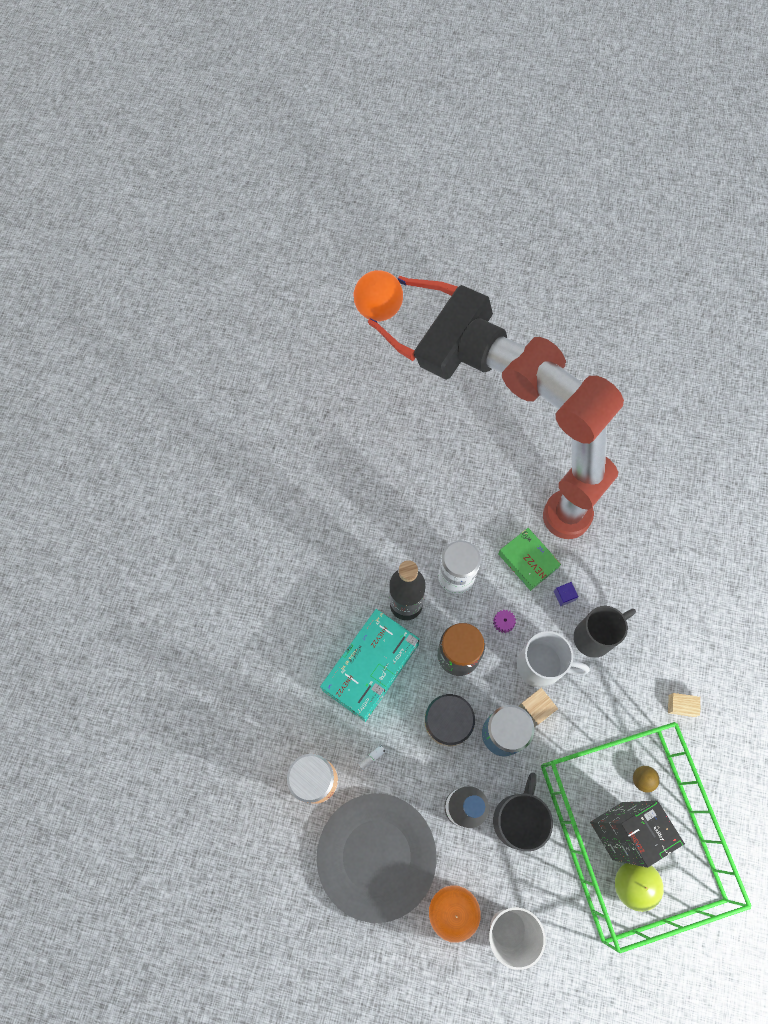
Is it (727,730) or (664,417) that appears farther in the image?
(664,417)

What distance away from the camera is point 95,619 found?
1.523 metres

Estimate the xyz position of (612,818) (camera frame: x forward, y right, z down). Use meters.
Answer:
(1.295, 0.351, 0.471)

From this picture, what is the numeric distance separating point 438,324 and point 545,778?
30.42 inches

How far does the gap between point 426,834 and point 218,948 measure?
0.374 m

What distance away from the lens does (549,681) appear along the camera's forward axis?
140.5 cm

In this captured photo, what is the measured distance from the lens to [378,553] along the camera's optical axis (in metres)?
1.559

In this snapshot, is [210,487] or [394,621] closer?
[394,621]

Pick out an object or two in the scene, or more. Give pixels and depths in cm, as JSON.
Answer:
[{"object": "gear", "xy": [507, 619], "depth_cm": 149.2}, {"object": "can", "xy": [459, 567], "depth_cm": 142.2}]

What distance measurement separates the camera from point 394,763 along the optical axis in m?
1.434

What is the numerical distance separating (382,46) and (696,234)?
2.808ft

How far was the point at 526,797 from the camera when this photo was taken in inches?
55.03

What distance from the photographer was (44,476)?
1619 mm

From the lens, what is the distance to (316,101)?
1923 millimetres

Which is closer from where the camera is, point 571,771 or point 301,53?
point 571,771

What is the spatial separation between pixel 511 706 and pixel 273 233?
1104mm

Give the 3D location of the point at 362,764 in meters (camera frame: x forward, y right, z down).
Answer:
(1.420, -0.036, 0.425)

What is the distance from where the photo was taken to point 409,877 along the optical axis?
136.7cm
